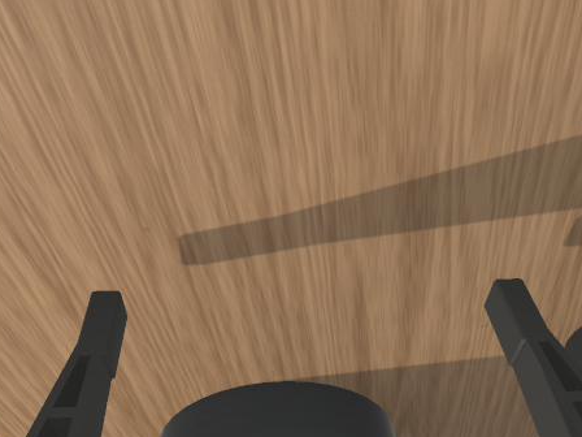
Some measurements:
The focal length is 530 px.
Can you tell how much farther the camera is from the surface at x=107, y=221 than from the surface at x=261, y=48, in cm?
I'd say 2.3 centimetres.
How far back from the surface at x=194, y=301 is the surface at x=126, y=414 along the optical axis, in cm?
By about 3.3 centimetres.
Which is more close to camera, the surface at x=24, y=328 or the surface at x=26, y=167?
Pretty sure it's the surface at x=26, y=167.
The surface at x=299, y=370 is how far from the camera, in cm?
The surface at x=299, y=370 sits about 15.7 centimetres away.
If you measured straight from the surface at x=261, y=48 to the surface at x=107, y=221 with a ruler, what would you get, in cm?
Straight line: 5.1 centimetres.
Kindly provide the distance between the surface at x=24, y=328 and the surface at x=194, y=301. (in cm)
Around 4.5 centimetres, point to point.
